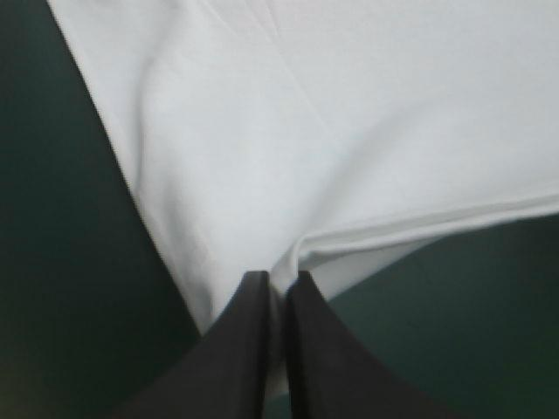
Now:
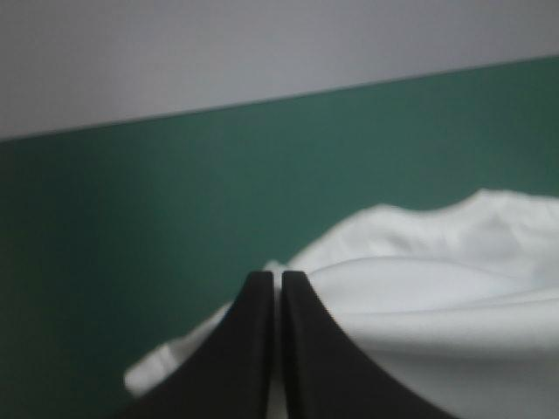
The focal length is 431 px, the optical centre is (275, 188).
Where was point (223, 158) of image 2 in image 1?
out of view
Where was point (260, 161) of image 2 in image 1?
out of view
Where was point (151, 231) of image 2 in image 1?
out of view
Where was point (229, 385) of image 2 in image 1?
on the gripper
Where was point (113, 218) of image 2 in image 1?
out of view
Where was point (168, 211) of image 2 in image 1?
out of view
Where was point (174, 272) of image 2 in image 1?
out of view
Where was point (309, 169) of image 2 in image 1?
out of view
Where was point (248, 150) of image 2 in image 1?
out of view
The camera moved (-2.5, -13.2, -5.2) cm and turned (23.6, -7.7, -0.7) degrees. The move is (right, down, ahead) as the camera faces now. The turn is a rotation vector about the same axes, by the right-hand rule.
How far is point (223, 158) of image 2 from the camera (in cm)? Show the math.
Same point in image 1: out of view, so can't triangulate
Estimated depth ≈ 47.7 cm
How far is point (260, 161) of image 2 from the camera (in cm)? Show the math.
Same point in image 1: out of view, so can't triangulate
Estimated depth ≈ 48.1 cm
